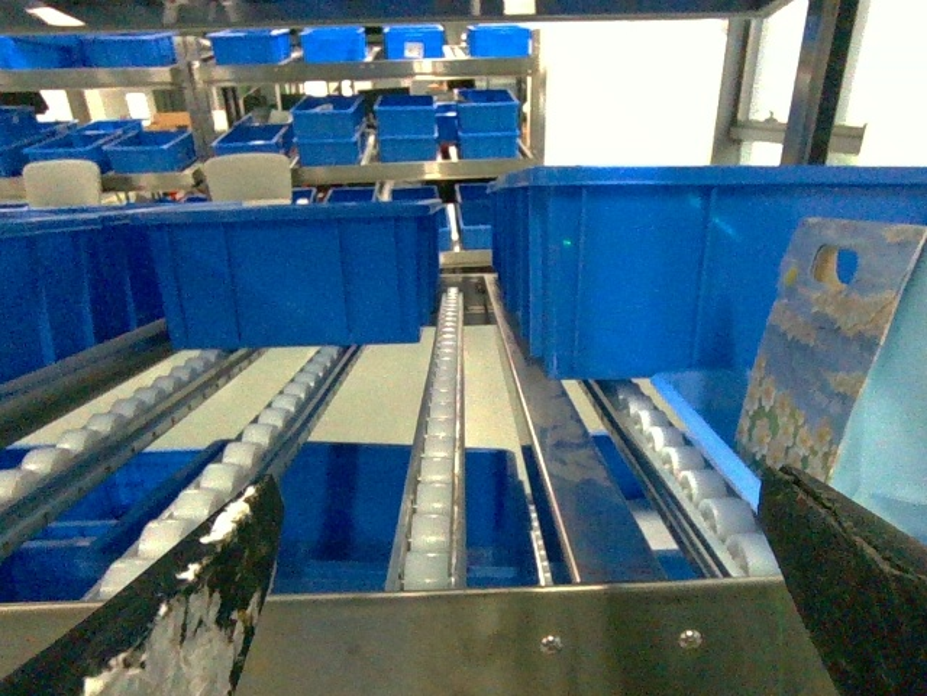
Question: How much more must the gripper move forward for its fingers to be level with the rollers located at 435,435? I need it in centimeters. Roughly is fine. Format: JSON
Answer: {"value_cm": 28}

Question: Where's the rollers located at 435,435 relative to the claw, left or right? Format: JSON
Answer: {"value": "left"}

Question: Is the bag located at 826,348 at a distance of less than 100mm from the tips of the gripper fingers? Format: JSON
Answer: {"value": false}

